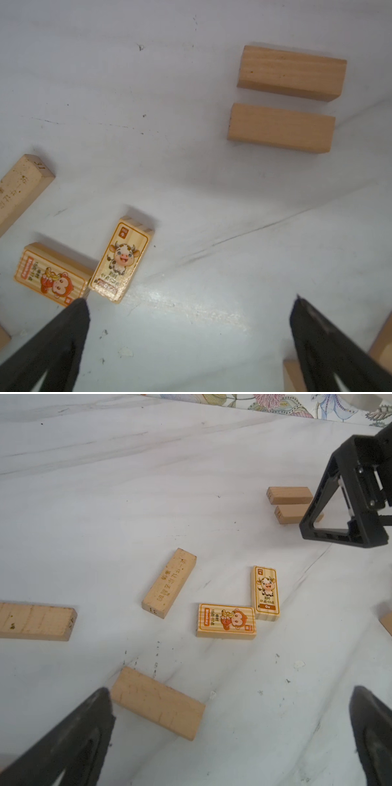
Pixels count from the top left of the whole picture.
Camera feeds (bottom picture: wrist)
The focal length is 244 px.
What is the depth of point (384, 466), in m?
0.157
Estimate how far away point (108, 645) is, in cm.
22.4
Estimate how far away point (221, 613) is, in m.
0.252
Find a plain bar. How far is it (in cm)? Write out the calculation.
Position in the image: (159, 703)
Edges: (115, 681), (199, 723)
Size in pixels = √((199 - 115)² + (723 - 681)²) = 94 px
Physical size ≈ 7.5 cm
Depth = focal length · physical size / size in pixels = 244 · 7.5 / 94 = 19.5 cm
